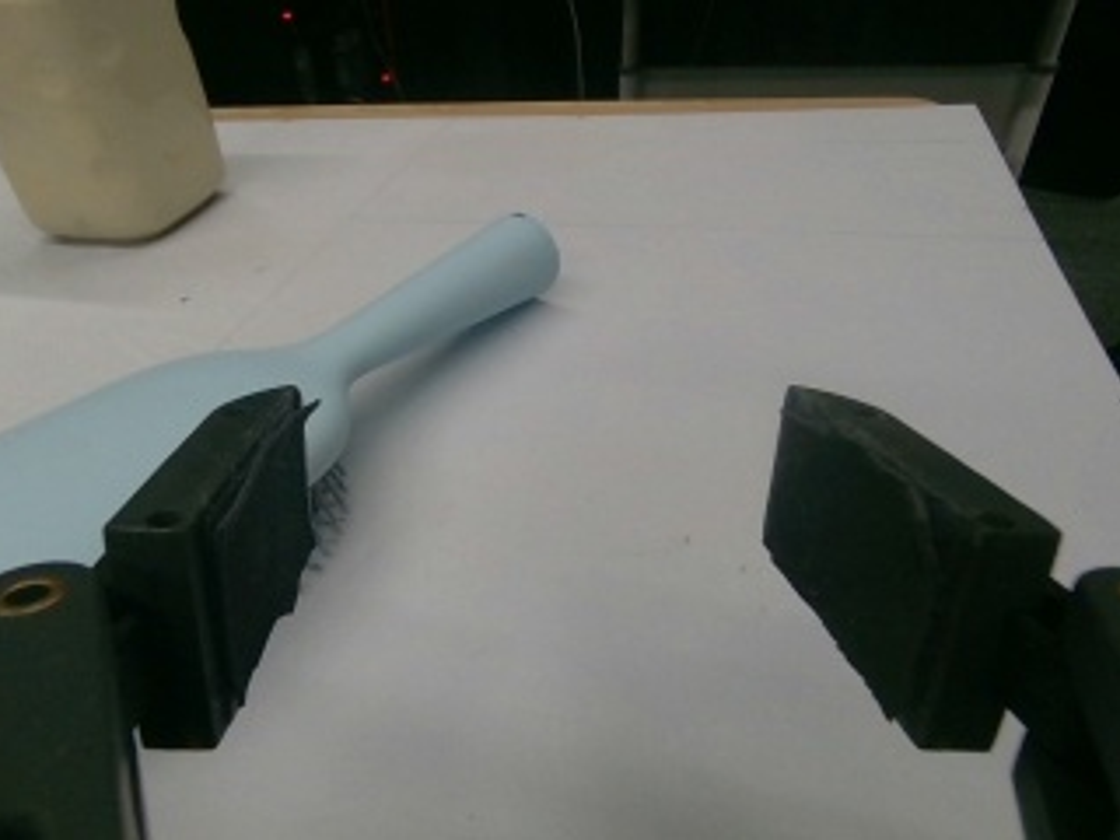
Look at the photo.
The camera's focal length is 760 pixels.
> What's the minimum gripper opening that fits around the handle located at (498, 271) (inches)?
0.9
